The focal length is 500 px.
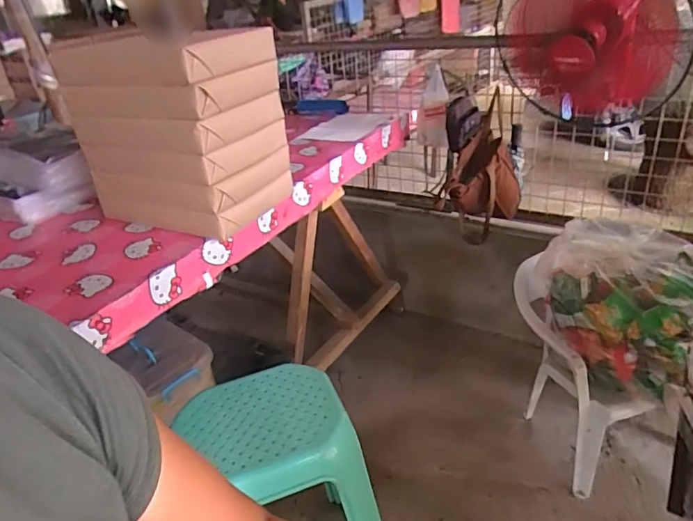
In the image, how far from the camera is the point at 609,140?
1492mm

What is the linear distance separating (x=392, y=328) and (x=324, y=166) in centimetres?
89.5

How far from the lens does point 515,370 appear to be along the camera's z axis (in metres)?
1.762

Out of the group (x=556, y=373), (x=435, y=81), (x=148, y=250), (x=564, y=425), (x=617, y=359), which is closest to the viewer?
(x=148, y=250)

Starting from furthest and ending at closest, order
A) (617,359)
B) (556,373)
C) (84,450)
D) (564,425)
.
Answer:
(564,425) → (556,373) → (617,359) → (84,450)

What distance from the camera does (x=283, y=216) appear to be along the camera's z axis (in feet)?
4.173

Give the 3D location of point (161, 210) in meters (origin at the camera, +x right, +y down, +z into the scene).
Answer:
(-0.402, -0.110, 1.090)

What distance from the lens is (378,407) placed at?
1766 millimetres

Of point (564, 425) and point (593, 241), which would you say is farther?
point (564, 425)

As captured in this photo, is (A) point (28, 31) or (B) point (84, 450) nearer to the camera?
(B) point (84, 450)

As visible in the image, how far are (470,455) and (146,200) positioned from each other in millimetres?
1167

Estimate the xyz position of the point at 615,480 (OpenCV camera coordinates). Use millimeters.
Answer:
(775, 632, 1442)

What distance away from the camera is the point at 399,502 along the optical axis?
1.470 meters

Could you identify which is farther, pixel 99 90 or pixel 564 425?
pixel 564 425

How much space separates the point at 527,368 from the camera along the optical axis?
5.787ft

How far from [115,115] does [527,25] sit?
1109mm

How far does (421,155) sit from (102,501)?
5.755 ft

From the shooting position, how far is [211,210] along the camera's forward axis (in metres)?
1.004

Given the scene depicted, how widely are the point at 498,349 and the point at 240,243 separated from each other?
1124mm

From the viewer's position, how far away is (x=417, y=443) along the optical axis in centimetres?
159.8

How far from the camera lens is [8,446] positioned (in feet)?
0.545

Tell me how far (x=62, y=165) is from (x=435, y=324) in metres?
1.408

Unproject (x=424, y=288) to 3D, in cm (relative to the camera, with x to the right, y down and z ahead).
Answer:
(31.0, 11.3, 200.1)
